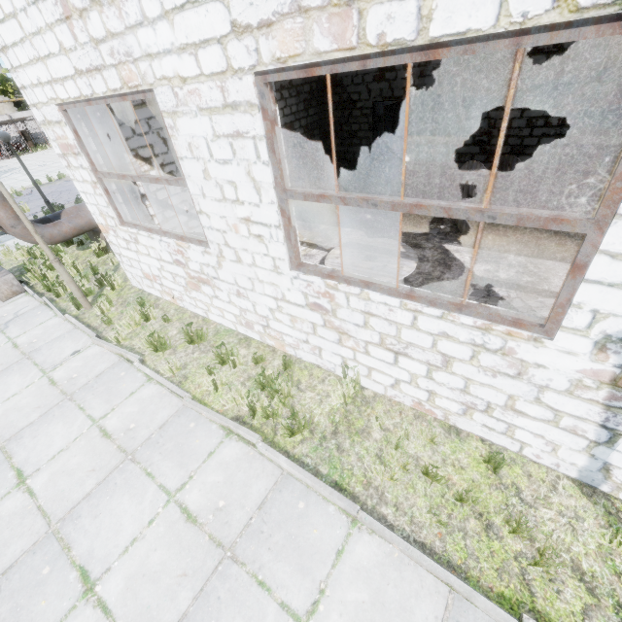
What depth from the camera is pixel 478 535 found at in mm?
3137

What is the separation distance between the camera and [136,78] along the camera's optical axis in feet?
12.2

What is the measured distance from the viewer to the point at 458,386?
11.9 ft

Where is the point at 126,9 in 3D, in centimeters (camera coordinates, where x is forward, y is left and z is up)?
(322, 191, 313)

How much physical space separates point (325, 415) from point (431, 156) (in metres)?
10.2

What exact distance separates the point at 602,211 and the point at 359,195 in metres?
1.82

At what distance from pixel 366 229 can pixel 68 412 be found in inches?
281

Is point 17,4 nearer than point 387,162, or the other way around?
point 17,4

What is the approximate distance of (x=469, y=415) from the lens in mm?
3785

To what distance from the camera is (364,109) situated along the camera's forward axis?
36.7 ft

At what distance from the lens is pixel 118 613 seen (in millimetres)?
3016

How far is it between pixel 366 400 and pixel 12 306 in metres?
9.31

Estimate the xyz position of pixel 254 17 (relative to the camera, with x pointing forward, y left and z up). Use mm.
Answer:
(2551, 466, 2411)

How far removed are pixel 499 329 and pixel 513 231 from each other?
5322mm

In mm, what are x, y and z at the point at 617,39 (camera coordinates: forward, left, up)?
(7234, -7133, 6319)

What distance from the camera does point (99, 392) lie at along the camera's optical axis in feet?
17.4

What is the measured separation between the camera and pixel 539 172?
30.9 ft

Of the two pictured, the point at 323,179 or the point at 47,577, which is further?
the point at 323,179

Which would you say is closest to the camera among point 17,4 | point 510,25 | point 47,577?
point 510,25

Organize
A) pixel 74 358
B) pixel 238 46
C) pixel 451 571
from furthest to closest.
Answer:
pixel 74 358
pixel 451 571
pixel 238 46

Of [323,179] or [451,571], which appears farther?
[323,179]

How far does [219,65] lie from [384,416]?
175 inches

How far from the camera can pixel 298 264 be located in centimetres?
410
